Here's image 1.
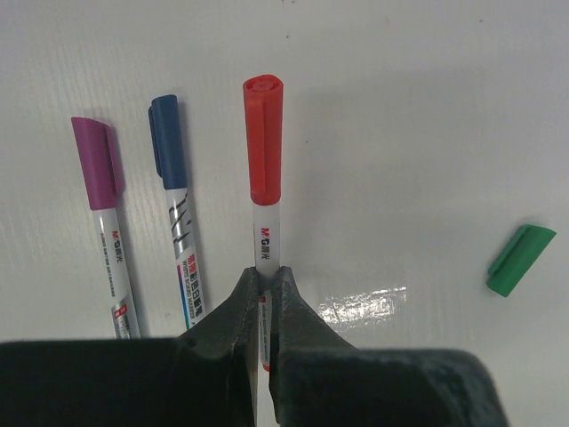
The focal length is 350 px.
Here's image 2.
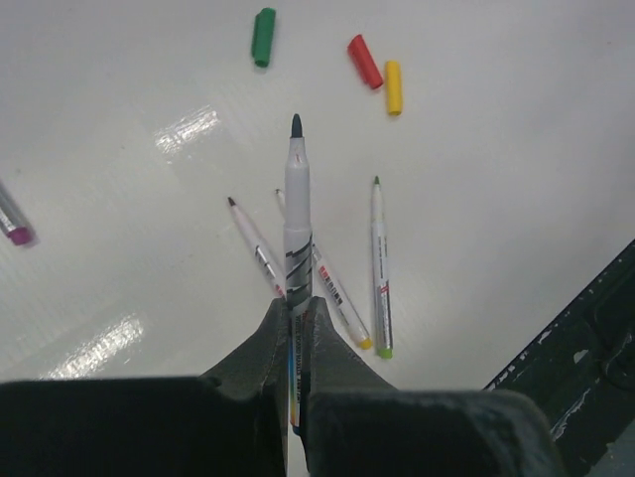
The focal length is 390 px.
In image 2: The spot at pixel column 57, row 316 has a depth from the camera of 0.231 m.
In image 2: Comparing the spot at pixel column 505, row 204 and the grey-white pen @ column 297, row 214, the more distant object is the spot at pixel column 505, row 204.
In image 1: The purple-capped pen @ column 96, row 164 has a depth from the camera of 0.152 m.
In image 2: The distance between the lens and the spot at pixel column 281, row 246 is 0.273 m.
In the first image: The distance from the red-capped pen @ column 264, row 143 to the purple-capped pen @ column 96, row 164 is 0.090 m.
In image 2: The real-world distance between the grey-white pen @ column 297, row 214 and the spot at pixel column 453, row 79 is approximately 0.270 m.
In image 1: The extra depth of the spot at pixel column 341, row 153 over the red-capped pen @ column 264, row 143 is 0.062 m.
